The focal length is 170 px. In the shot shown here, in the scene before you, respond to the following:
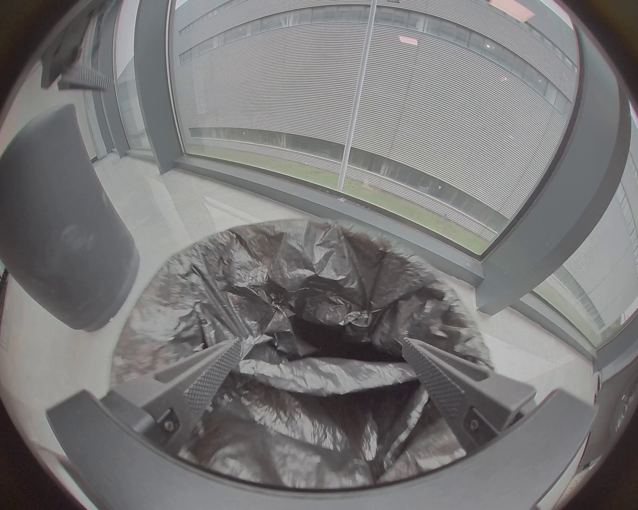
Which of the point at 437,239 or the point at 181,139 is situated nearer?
the point at 437,239

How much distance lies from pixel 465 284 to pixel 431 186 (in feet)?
0.96

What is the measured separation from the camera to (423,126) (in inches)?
11.78

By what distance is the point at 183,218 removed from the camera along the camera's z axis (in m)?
0.46

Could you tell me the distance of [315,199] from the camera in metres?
0.50

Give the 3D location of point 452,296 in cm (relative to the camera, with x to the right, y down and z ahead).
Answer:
(9.2, 2.8, 9.9)

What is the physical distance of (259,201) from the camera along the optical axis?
53.7cm

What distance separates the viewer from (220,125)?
0.53 m

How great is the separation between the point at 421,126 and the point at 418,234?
11.05 inches

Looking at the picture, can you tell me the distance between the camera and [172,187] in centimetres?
58.9

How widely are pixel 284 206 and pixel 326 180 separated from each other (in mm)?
154

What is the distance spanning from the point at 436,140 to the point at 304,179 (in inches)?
15.74

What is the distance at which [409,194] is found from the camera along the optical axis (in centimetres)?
42.1

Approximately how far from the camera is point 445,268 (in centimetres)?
41.2

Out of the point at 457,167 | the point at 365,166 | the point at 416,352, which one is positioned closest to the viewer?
the point at 416,352

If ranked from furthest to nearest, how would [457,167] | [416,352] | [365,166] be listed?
[365,166]
[457,167]
[416,352]

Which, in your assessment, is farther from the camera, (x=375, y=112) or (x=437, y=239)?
(x=437, y=239)

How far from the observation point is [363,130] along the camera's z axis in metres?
0.37

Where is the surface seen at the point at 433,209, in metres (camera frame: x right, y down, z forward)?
(0.313, -0.127, 0.413)

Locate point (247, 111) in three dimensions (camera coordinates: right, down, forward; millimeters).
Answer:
(-239, -484, 451)

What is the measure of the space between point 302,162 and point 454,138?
42.5 centimetres

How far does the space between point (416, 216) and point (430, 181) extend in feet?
0.35
